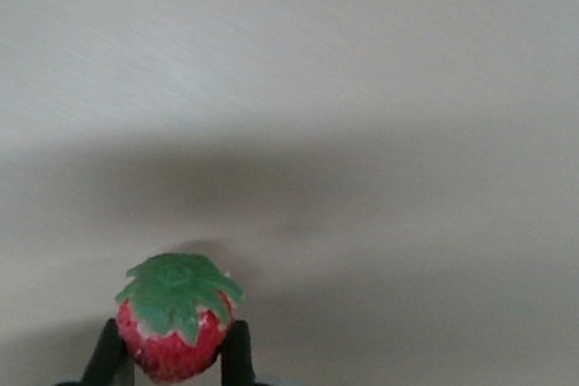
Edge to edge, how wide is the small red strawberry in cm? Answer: 2.9
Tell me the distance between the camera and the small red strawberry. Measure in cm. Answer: 14.1
